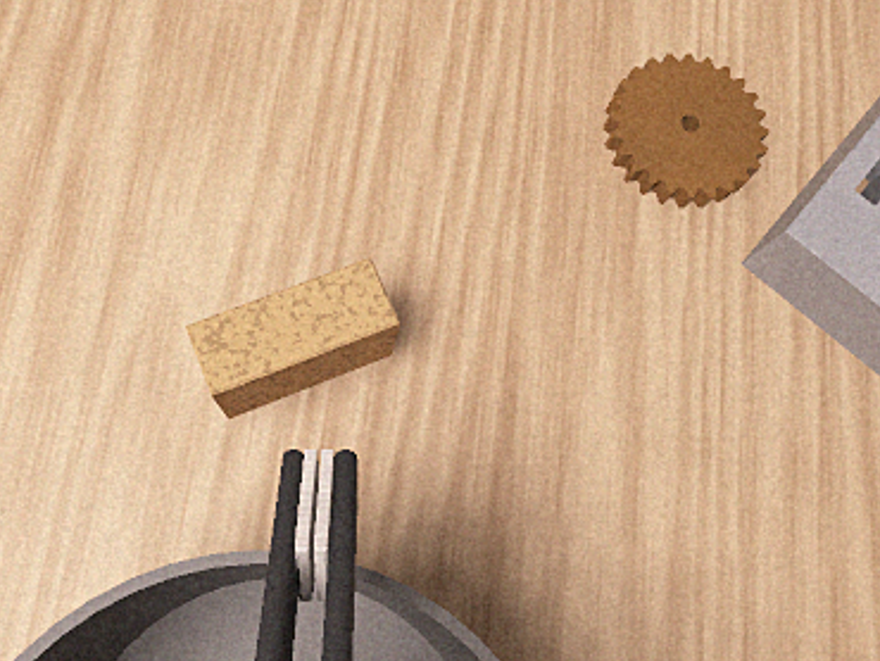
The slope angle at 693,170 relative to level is 0°.
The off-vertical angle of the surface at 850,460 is 90°.
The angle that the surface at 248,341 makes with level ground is 0°.
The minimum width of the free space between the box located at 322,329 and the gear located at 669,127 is 9.1 cm.
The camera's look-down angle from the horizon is 72°.
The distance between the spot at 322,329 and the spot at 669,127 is 13.4 cm.
